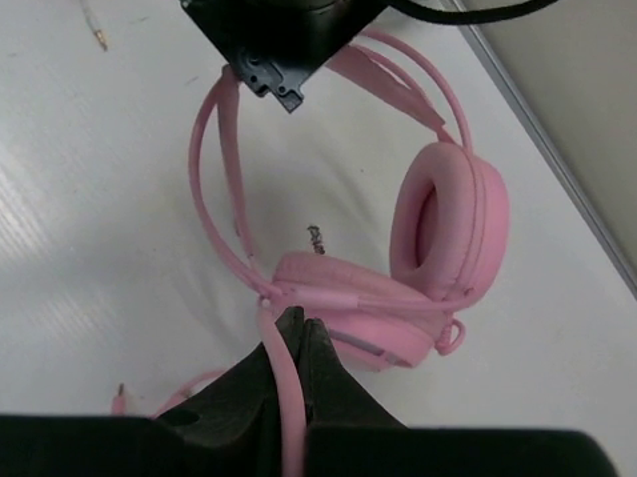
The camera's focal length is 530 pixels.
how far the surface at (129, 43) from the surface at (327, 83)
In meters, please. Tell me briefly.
Somewhere around 0.181m.

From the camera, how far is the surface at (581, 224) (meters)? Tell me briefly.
Estimated at 0.628m.

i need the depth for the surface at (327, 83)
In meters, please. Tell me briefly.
About 0.513m from the camera.

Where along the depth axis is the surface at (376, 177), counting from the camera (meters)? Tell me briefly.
About 0.515m from the camera.

